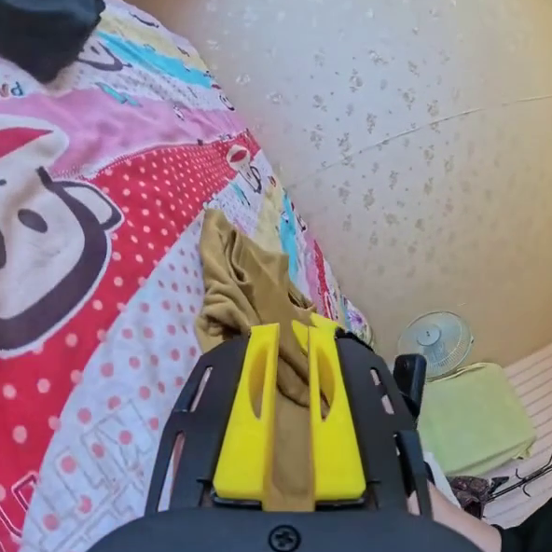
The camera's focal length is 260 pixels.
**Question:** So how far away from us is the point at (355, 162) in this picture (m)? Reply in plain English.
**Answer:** Relative to the camera, the point at (355, 162) sits at a depth of 1.24 metres.

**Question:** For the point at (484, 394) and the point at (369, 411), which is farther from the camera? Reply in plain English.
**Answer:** Measured from the camera, the farther of the point at (484, 394) and the point at (369, 411) is the point at (484, 394).

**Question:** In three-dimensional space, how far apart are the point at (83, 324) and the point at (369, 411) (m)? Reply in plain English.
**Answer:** The distance separating the point at (83, 324) and the point at (369, 411) is roughly 0.18 metres.

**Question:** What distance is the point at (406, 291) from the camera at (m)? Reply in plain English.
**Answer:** Looking through the camera, the point at (406, 291) is about 1.56 metres away.

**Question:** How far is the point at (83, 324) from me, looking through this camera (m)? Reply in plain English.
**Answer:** The point at (83, 324) lies at roughly 0.15 metres from the camera.

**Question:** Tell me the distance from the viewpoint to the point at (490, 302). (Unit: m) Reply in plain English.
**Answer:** The point at (490, 302) has a depth from the camera of 1.55 metres.

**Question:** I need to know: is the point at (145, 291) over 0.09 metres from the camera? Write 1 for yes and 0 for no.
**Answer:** 1

